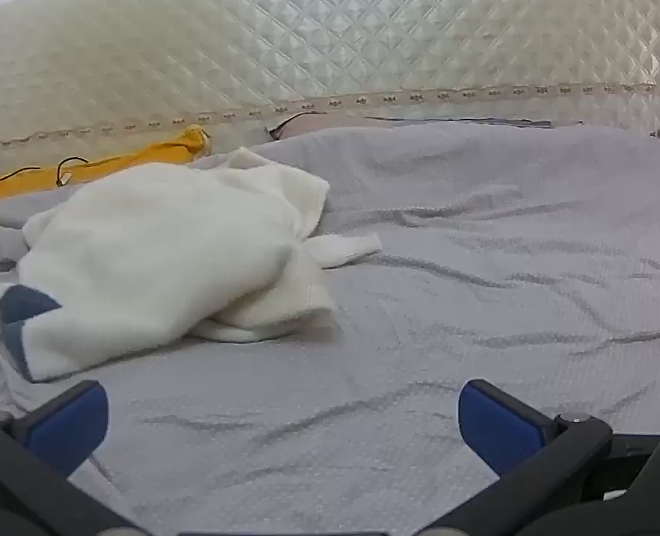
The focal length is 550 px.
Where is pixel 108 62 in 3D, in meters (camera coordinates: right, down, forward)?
(-0.491, -0.462, 1.093)

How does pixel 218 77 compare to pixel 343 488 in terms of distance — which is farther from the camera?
pixel 218 77

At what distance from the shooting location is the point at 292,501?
31.9cm

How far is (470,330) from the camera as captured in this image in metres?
0.506

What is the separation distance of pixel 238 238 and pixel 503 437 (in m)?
0.457

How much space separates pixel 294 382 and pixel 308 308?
0.277 ft

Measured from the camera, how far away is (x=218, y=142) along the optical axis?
114.6 centimetres

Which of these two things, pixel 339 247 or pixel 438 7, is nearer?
pixel 339 247

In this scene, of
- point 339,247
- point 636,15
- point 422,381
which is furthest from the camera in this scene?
point 636,15

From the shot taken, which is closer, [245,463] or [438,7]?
[245,463]

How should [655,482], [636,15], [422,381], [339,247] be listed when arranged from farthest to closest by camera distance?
1. [636,15]
2. [339,247]
3. [422,381]
4. [655,482]

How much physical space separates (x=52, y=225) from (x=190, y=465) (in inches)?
21.58

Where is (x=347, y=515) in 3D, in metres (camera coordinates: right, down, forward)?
(0.012, 0.149, 0.307)

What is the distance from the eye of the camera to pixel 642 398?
1.264 feet

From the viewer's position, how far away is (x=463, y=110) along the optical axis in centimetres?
110.4

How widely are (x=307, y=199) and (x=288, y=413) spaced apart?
475 mm

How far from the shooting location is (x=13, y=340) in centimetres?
51.4

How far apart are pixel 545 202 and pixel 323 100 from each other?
1.775ft

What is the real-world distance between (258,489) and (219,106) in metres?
0.954

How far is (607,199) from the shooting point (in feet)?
2.500

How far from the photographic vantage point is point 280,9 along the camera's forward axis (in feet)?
3.496

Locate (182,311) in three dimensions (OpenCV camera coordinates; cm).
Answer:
(-14.3, 4.2, 51.8)

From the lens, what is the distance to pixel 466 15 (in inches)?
41.14
